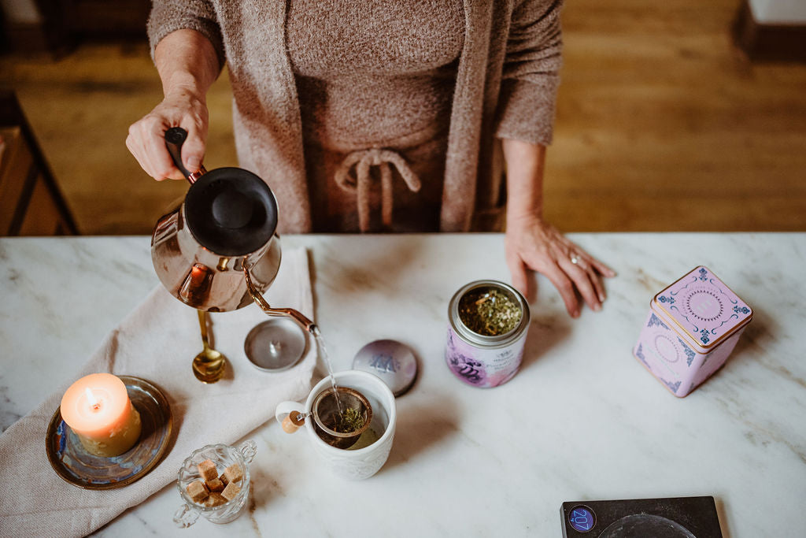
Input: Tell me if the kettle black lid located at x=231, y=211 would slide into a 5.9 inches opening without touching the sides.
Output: Yes.
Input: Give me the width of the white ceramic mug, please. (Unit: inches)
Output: 3.7 inches.
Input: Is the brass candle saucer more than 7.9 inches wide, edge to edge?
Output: No.
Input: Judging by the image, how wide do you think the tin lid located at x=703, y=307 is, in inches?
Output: 2.9 inches.
